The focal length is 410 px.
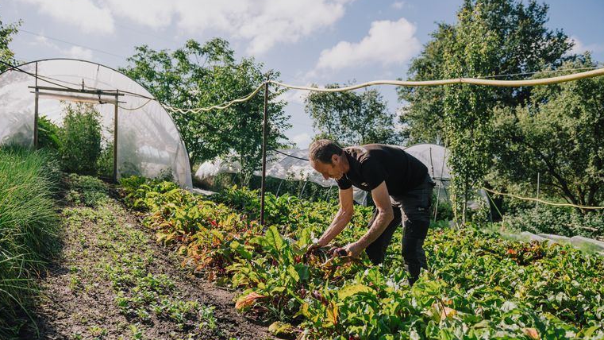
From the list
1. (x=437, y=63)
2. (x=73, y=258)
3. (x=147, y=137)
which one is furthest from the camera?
(x=437, y=63)

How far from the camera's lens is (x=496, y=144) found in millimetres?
18438

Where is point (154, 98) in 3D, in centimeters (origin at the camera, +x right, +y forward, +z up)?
(-392, 1093, 189)

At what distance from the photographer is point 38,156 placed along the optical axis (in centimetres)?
707

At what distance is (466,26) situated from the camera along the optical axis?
1274cm

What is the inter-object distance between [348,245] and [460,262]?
6.21 ft

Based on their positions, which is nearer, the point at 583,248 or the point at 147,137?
the point at 583,248

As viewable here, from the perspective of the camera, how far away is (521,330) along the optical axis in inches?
68.1

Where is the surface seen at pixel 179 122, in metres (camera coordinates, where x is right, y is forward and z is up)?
(-5.57, 18.75, 2.15)

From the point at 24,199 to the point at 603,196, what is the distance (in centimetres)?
2015

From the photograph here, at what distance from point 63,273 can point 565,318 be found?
4034 millimetres

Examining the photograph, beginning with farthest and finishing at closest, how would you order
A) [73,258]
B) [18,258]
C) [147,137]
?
[147,137]
[73,258]
[18,258]

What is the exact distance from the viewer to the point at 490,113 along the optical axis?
12.3 m

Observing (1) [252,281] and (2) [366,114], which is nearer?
(1) [252,281]

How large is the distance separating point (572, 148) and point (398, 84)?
17.2 m

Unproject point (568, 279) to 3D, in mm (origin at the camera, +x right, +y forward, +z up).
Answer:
(2588, 3951, -1059)

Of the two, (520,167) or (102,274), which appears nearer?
(102,274)

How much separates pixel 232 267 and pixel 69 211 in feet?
10.5

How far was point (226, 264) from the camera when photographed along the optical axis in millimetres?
4024

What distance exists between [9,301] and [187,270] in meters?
1.73

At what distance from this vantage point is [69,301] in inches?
116

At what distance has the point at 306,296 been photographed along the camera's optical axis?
2.95m

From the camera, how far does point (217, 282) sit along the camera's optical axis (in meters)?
3.86
